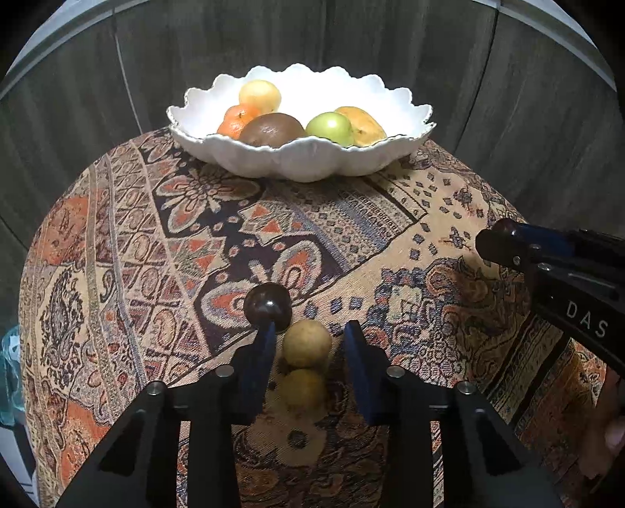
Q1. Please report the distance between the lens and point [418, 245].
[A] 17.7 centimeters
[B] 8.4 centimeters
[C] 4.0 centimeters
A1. [A] 17.7 centimeters

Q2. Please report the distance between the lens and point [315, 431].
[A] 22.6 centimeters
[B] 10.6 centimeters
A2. [B] 10.6 centimeters

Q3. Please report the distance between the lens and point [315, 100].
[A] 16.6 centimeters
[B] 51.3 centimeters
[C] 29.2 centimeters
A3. [C] 29.2 centimeters

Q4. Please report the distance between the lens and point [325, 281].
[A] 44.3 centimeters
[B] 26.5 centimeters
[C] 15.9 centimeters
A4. [C] 15.9 centimeters

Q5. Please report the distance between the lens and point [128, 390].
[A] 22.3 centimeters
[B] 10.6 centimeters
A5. [B] 10.6 centimeters

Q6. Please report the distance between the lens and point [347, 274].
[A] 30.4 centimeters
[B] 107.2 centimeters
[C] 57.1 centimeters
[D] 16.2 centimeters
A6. [D] 16.2 centimeters

